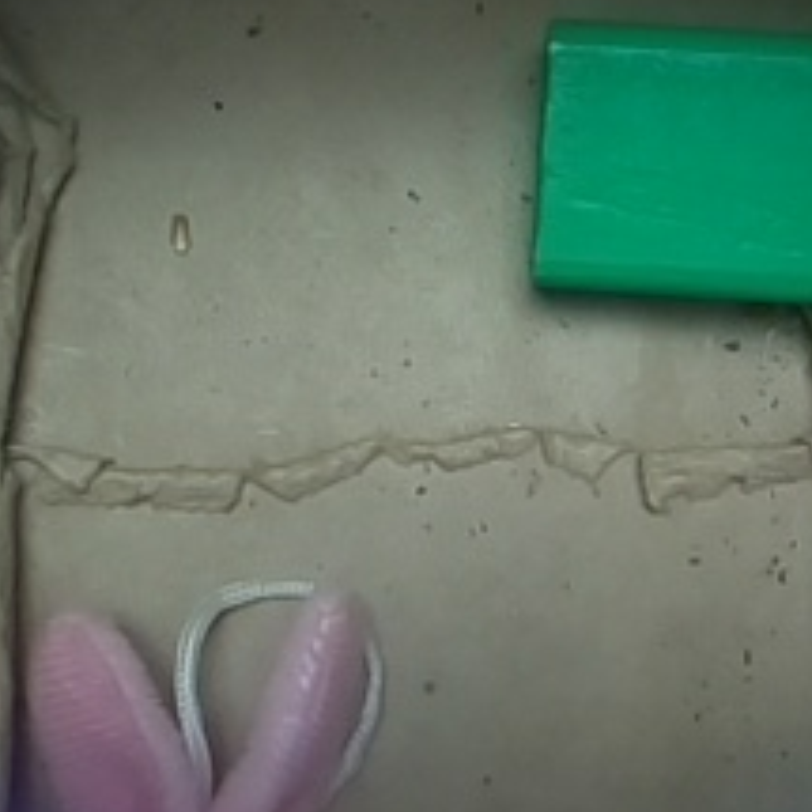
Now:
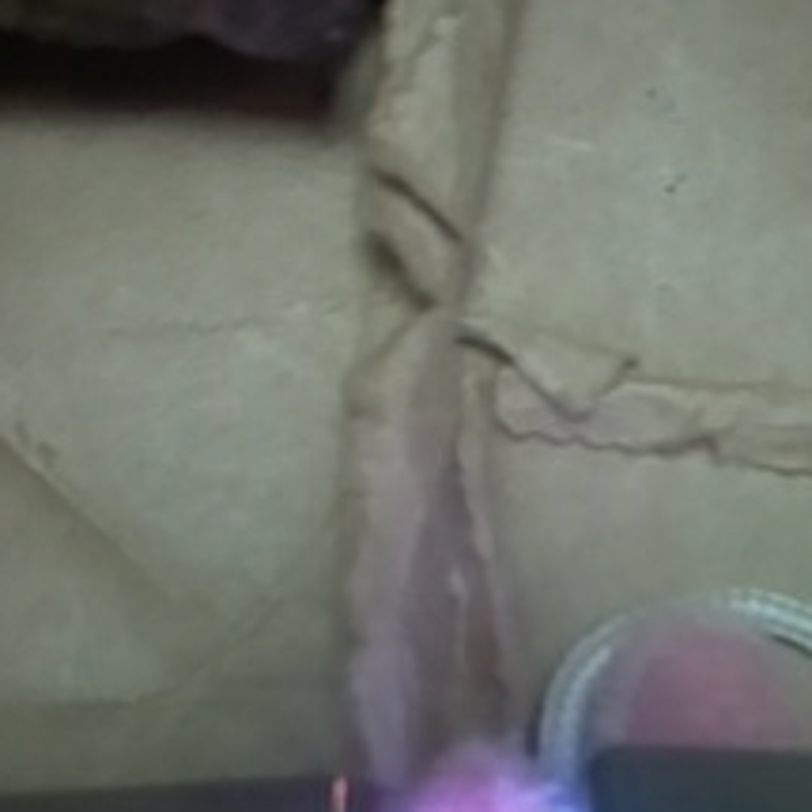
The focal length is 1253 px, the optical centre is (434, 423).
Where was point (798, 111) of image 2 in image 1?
[193, 324]
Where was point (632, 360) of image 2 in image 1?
[109, 460]
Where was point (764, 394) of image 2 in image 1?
[175, 473]
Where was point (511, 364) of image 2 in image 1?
[44, 468]
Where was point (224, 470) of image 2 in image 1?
out of view
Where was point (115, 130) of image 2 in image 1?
out of view
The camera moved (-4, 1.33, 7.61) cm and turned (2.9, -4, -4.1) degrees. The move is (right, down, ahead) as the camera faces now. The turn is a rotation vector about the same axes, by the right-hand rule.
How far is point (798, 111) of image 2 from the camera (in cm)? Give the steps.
In image 1: (193, 324)
Lens distortion: small
Corrected for the turn = (193, 324) rotated by (-2.9, 4, 4.1) degrees = (288, 375)
Parallax in x = 288 - 798 = -510 px
Pixels from centre = 288 - 434 = -146 px
Depth = (focal length × move right - pixels from centre × move ahead) / parallax = (1253 × (-4) - (-146) × 7.61) / (-510) = (-5012 - (-1111.06)) / (-510) = -3900.94 / (-510) = 7.6 cm
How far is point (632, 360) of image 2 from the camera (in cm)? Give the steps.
In image 1: (109, 460)
Lens distortion: small
Corrected for the turn = (109, 460) rotated by (-2.9, 4, 4.1) degrees = (196, 503)
Parallax in x = 196 - 632 = -436 px
Pixels from centre = 196 - 434 = -238 px
Depth = (focal length × move right - pixels from centre × move ahead) / parallax = (1253 × (-4) - (-238) × 7.61) / (-436) = (-5012 - (-1811.18)) / (-436) = -3200.82 / (-436) = 7.3 cm
